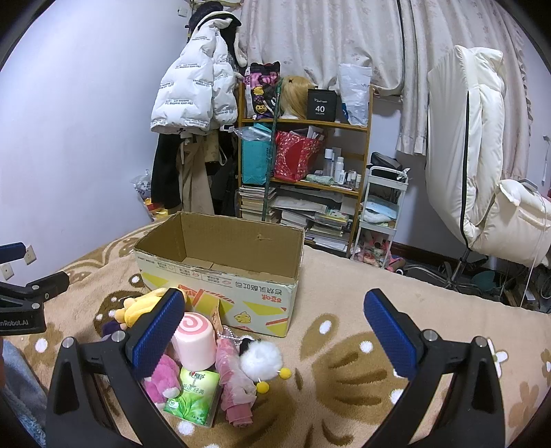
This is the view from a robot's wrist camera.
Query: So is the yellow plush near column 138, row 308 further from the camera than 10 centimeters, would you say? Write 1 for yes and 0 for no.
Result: 1
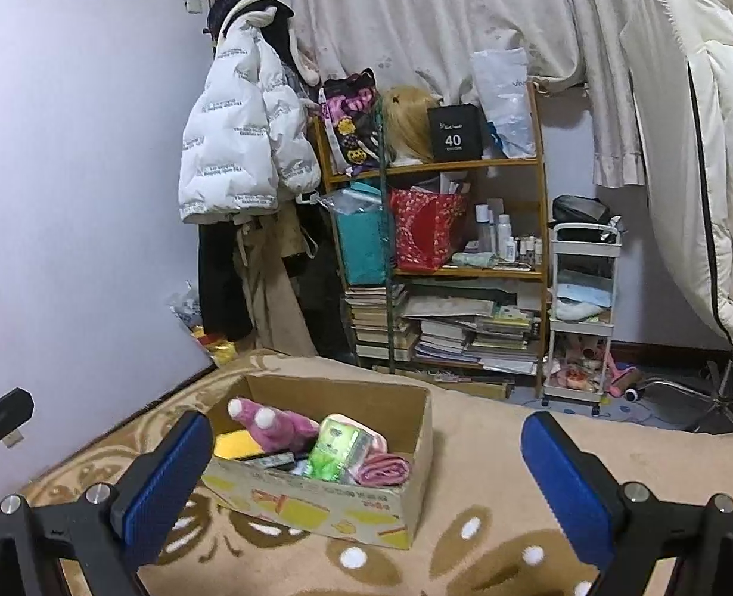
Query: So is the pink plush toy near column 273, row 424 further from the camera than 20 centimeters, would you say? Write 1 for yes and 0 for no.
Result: 1
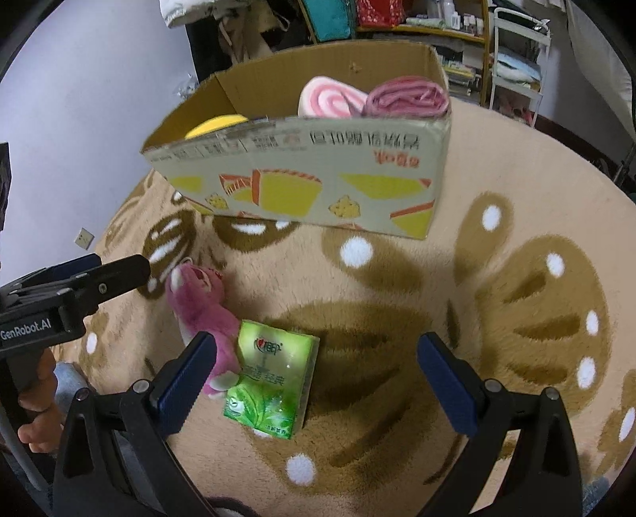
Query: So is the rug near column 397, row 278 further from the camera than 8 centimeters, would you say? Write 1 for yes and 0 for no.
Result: 1
